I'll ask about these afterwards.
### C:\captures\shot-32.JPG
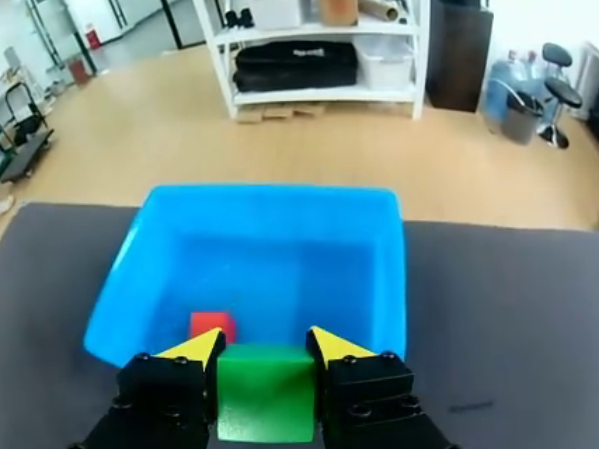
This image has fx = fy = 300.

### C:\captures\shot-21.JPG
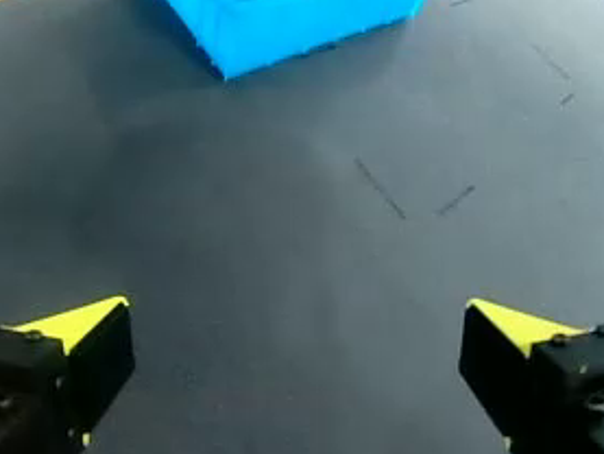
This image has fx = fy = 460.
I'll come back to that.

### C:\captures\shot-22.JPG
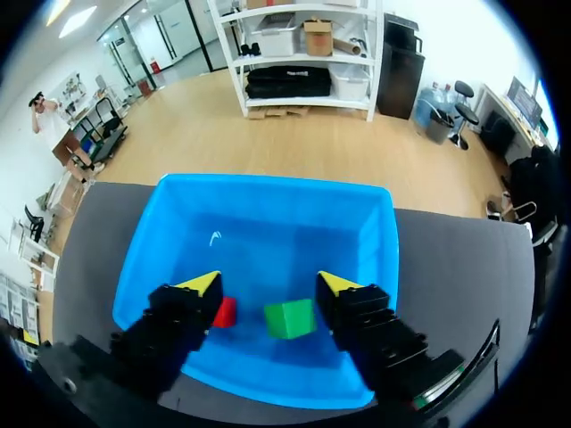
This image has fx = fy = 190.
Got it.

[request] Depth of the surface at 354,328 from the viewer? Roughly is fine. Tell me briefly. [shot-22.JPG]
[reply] 61 mm.
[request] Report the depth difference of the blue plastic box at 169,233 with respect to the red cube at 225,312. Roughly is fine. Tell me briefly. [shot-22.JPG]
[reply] I'd say 48 mm.
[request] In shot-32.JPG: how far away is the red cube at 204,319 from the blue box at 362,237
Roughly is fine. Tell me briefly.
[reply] About 158 mm.
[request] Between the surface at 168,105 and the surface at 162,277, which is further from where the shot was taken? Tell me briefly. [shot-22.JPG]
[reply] The surface at 168,105.
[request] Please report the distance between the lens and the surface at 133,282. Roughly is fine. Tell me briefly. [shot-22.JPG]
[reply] The surface at 133,282 sits about 135 mm away.
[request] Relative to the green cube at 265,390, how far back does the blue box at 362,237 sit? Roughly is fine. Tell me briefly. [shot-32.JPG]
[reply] Looks like 186 mm.
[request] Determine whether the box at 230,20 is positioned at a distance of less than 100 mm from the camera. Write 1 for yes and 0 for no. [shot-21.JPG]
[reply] 0
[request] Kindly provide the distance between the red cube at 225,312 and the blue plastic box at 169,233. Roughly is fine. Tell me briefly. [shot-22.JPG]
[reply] Around 112 mm, point to point.
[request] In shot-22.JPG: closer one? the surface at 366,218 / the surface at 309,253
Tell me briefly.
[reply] I'd say the surface at 366,218.
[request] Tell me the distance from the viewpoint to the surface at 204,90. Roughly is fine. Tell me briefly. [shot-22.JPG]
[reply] That's 2063 mm.
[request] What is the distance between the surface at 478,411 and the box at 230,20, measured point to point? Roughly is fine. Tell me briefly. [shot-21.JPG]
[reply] Around 289 mm.
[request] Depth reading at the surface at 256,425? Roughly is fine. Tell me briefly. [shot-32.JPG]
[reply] It's 83 mm away.
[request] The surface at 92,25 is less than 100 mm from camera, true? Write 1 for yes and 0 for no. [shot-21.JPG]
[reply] 0
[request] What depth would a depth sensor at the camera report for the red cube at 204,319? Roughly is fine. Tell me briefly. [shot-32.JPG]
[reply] 223 mm or so.
